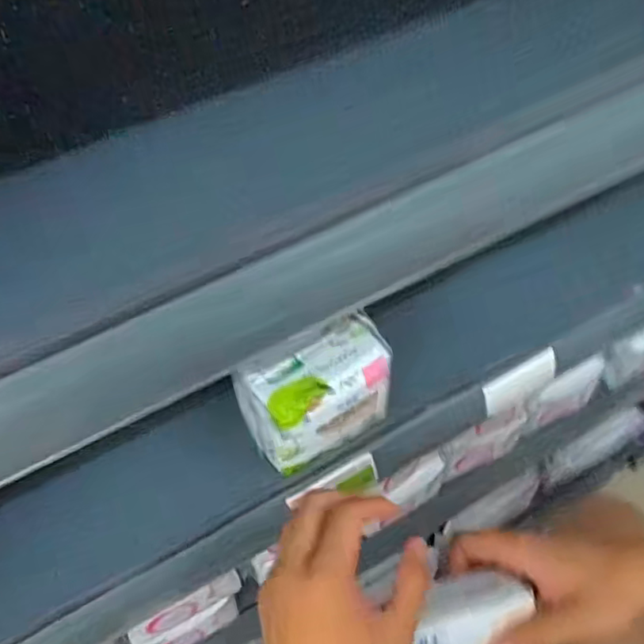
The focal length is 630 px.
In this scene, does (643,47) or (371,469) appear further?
(643,47)

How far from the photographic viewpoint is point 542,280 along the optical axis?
2.443 ft

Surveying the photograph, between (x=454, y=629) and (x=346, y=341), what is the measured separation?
0.214 meters

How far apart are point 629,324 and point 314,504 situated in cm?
52.8

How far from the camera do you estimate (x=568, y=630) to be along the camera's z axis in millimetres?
387

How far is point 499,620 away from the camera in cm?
39.1

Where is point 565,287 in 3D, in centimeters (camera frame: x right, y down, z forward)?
(28.2, -3.6, 73.7)

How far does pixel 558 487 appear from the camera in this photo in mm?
924

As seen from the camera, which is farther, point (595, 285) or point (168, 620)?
point (595, 285)

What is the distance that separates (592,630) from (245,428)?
0.932 feet

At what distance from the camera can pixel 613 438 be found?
0.955 meters

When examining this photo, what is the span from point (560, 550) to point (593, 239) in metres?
0.425

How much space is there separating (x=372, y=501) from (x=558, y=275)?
0.457 m

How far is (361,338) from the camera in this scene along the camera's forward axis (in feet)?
1.549

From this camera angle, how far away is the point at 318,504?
0.370 meters

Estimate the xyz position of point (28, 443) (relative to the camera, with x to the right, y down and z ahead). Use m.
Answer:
(-0.205, 0.086, 0.427)

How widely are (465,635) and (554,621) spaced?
60mm

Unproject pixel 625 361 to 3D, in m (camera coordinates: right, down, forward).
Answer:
(0.376, 0.052, 0.779)

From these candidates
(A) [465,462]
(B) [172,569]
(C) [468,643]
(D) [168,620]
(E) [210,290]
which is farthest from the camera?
(A) [465,462]

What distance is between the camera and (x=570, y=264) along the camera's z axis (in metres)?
0.731

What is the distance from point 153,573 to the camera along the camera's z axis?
46.8 cm

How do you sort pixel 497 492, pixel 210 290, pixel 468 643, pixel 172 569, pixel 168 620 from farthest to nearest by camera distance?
pixel 497 492 → pixel 210 290 → pixel 168 620 → pixel 172 569 → pixel 468 643
